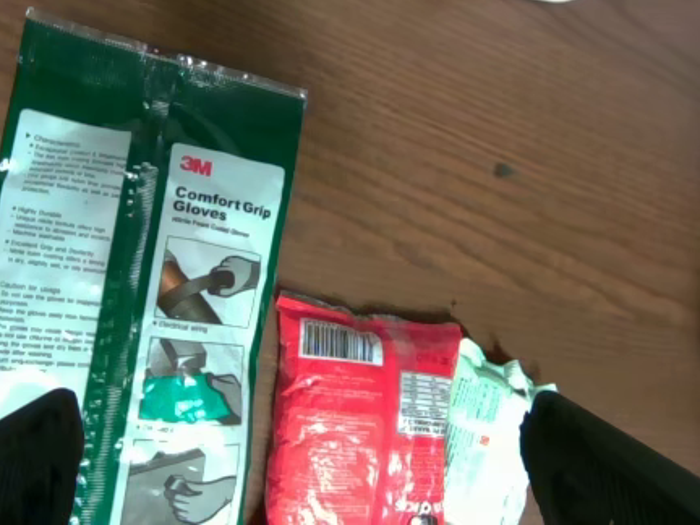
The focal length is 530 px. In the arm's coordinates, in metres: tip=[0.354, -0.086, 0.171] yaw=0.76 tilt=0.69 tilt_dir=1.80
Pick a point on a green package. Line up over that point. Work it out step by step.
Green package: at (149, 151)
Where the gripper would land: (159, 347)
Gap right in the picture: about -0.008 m
Gap up in the picture: about 0.093 m
Picture right, in the arm's axes = (cos(yaw), sin(yaw)) = (cos(0.76), sin(0.76)) = (0.725, 0.689)
Picture up, in the arm's axes = (-sin(yaw), cos(yaw)) = (-0.689, 0.725)
Move = gap right * picture right + gap up * picture up = -0.008 * (0.725, 0.689) + 0.093 * (-0.689, 0.725) = (-0.070, 0.062) m
New position = tip + move = (0.354, -0.086) + (-0.070, 0.062) = (0.284, -0.024) m
Length of the move = sqrt((-0.070)^2 + 0.062^2) = 0.094 m
Lined up before moving (within 0.02 m)? 0.094 >= 0.02, so no
